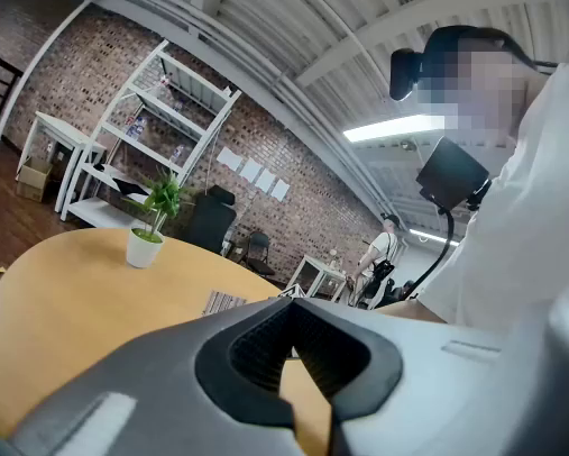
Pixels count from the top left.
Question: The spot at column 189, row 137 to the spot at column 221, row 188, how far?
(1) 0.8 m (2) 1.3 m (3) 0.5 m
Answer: (1) 0.8 m

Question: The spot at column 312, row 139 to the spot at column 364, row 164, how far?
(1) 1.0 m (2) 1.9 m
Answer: (1) 1.0 m

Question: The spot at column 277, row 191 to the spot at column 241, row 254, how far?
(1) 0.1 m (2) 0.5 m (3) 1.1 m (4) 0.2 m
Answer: (3) 1.1 m

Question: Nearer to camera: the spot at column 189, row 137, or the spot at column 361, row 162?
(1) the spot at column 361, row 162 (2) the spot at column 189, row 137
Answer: (2) the spot at column 189, row 137

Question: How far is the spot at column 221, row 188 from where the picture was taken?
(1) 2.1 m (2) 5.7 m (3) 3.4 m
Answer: (1) 2.1 m

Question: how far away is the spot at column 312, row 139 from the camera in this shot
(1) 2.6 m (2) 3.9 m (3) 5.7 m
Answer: (1) 2.6 m

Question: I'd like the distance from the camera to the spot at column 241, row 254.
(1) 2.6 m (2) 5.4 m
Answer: (1) 2.6 m

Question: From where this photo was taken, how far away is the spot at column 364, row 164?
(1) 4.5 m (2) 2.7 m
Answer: (2) 2.7 m

